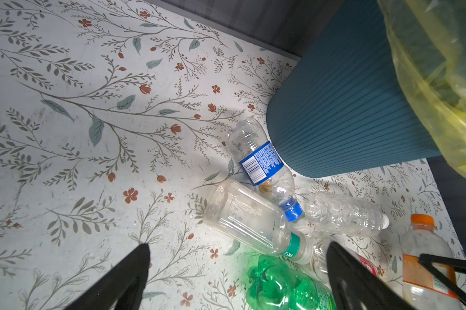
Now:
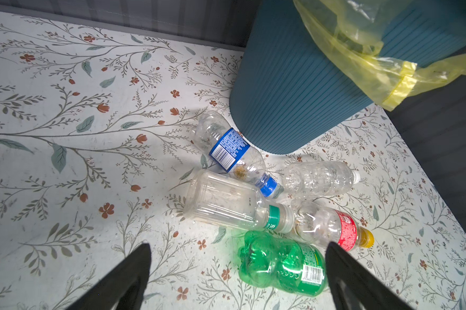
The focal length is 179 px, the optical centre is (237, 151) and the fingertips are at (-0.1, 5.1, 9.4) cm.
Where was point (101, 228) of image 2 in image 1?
[122, 212]
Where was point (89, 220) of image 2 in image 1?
[112, 201]
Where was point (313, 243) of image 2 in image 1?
[328, 284]
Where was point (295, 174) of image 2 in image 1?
[321, 204]
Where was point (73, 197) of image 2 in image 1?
[102, 174]
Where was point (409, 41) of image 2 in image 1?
out of view
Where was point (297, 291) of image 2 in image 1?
out of view
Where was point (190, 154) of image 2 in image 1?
[220, 155]
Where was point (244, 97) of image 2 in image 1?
[286, 110]
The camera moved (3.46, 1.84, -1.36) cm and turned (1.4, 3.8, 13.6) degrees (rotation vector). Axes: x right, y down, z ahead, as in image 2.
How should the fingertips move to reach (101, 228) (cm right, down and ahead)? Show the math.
In image 1: (122, 212)
Lens distortion: small
Without the rotation = (122, 212) rotated by (-1.4, -3.8, -13.6) degrees = (123, 248)
Parallax in x = 123 - 101 = 22 px
Pixels from centre = 123 - 237 = -114 px
Depth = (focal length * move right - pixels from centre * move ahead) / parallax = (179 * 3.46 - (-114) * (-1.36)) / 22 = (619.34 - 155.04) / 22 = 464.3 / 22 = 21.1 cm
Right of the camera ~ -16.2 cm
Down from the camera ~ 8.5 cm
Offset = (right, down, depth) - fingertips = (-16.2, 8.5, 21.1) - (-0.1, 5.1, 9.4) = (-16.1, 3.4, 11.7) cm
If I closed now, would that point be between the fingertips? no
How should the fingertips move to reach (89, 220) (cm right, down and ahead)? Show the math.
In image 1: (112, 201)
Lens distortion: small
Without the rotation = (112, 201) rotated by (-1.4, -3.8, -13.6) degrees = (109, 239)
Parallax in x = 109 - 89 = 20 px
Pixels from centre = 109 - 237 = -128 px
Depth = (focal length * move right - pixels from centre * move ahead) / parallax = (179 * 3.46 - (-128) * (-1.36)) / 20 = (619.34 - 174.08) / 20 = 445.26 / 20 = 22.3 cm
Right of the camera ~ -18.6 cm
Down from the camera ~ 8.1 cm
Offset = (right, down, depth) - fingertips = (-18.6, 8.1, 22.3) - (-0.1, 5.1, 9.4) = (-18.5, 3.0, 12.9) cm
If I closed now, would that point be between the fingertips? no
